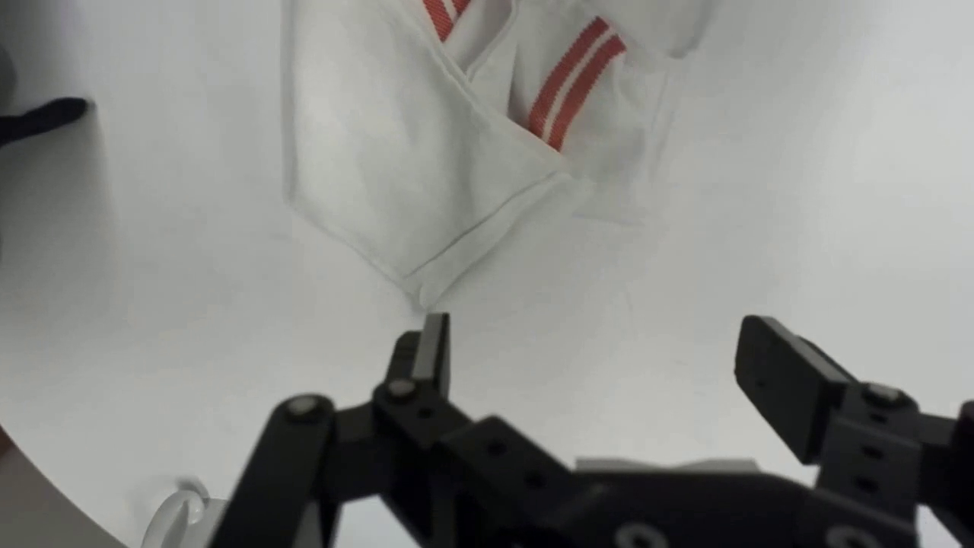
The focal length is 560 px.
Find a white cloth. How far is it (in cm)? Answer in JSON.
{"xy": [475, 101], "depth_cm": 32.7}
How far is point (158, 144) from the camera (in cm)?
35.3
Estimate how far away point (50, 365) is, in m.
0.442
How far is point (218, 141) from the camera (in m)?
0.350
